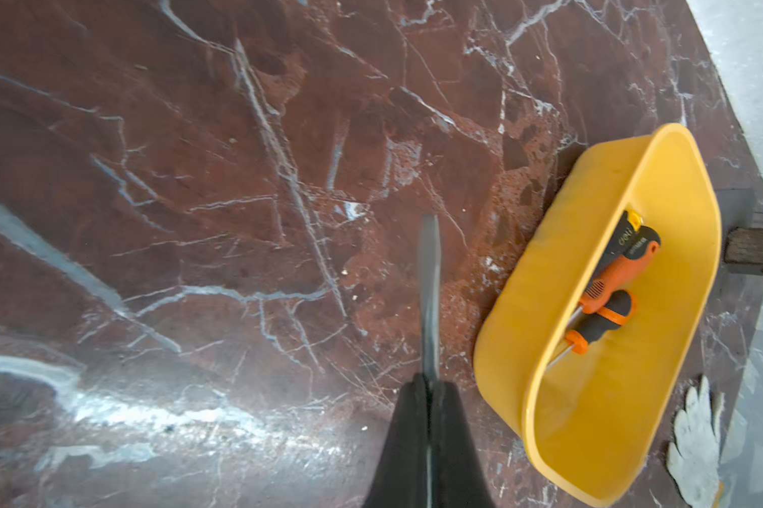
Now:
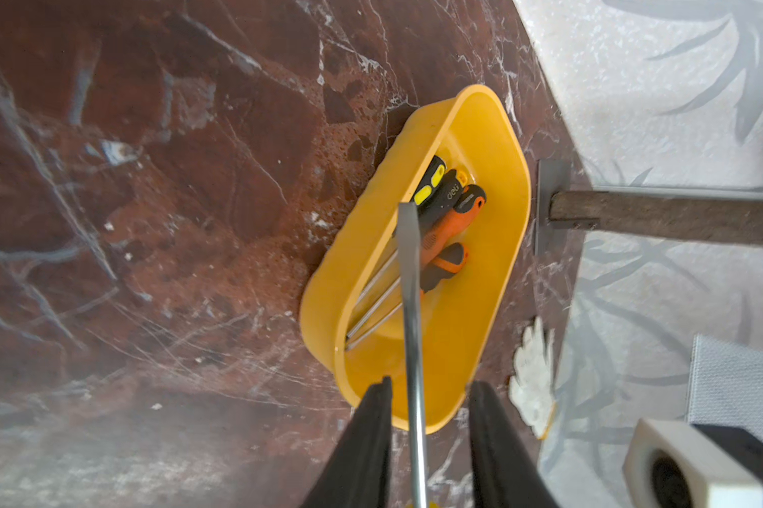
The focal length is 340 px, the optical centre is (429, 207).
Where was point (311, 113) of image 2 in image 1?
[492, 162]
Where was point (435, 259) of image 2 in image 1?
[601, 308]
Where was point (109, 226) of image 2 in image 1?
[344, 272]
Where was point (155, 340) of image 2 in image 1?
[367, 371]
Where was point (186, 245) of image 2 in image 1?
[393, 288]
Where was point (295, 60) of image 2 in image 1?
[482, 113]
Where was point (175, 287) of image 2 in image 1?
[383, 325]
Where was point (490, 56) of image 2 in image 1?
[664, 79]
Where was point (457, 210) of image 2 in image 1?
[627, 256]
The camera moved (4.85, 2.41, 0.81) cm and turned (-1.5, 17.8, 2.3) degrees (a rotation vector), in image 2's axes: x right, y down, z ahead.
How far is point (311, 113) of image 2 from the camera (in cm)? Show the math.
In image 1: (492, 162)
Lens distortion: small
Without the rotation = (492, 162) rotated by (1.5, -17.8, -2.3) degrees = (383, 153)
Parallax in x = 383 − 311 = 72 px
Pixels from centre = 383 − 429 = -46 px
Depth = (focal length × move right − pixels from centre × move ahead) ÷ parallax = (340 × 4.85 − (-46) × 0.81) ÷ 72 = (1649 − (-37.26)) ÷ 72 = 1686.26 ÷ 72 = 23.4 cm
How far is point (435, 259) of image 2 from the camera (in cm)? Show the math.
In image 1: (601, 308)
Lens distortion: small
Without the rotation = (601, 308) rotated by (1.5, -17.8, -2.3) degrees = (486, 285)
Parallax in x = 486 − 435 = 51 px
Pixels from centre = 486 − 429 = 57 px
Depth = (focal length × move right − pixels from centre × move ahead) ÷ parallax = (340 × 4.85 − 57 × 0.81) ÷ 51 = (1649 − 46.17) ÷ 51 = 1602.83 ÷ 51 = 31.4 cm
